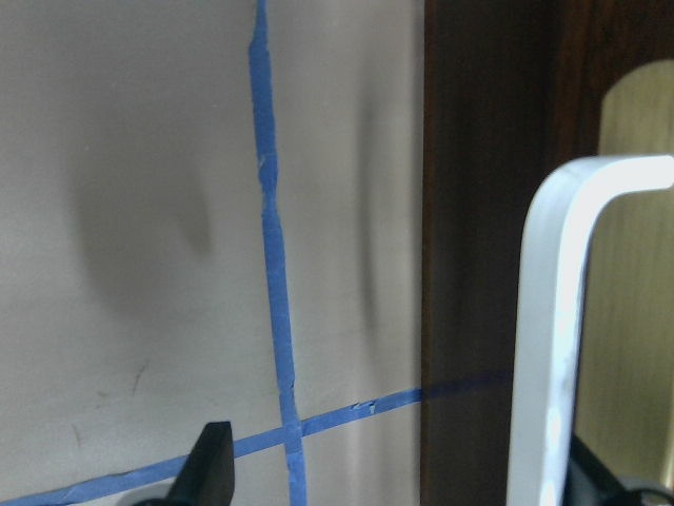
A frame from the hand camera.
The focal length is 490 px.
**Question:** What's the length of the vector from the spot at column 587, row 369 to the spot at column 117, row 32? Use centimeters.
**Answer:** It's about 22.6 centimeters.

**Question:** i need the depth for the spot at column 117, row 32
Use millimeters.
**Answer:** Roughly 203 millimeters.

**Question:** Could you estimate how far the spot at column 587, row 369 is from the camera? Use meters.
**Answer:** Roughly 0.173 meters.

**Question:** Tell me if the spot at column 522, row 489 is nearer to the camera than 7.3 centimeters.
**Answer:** no

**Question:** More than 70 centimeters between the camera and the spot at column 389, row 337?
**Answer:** no

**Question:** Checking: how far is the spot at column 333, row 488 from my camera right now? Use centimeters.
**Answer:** I'd estimate 29.1 centimeters.

